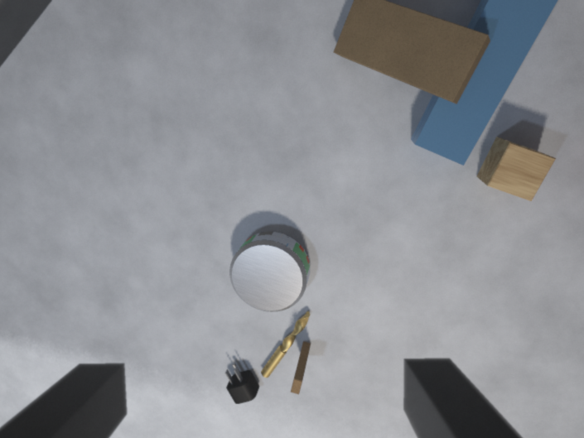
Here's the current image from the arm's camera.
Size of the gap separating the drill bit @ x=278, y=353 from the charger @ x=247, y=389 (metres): 0.01 metres
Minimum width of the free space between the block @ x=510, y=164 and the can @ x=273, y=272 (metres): 0.19 metres
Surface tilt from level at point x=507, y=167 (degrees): 0 deg
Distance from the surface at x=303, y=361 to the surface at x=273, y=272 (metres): 0.11 metres
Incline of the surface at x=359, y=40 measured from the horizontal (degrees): 22 deg
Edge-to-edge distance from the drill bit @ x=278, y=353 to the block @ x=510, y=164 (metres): 0.23 metres
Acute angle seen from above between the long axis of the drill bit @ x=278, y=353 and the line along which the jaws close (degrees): 59 deg
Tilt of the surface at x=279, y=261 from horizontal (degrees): 0 deg
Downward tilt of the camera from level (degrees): 69 deg
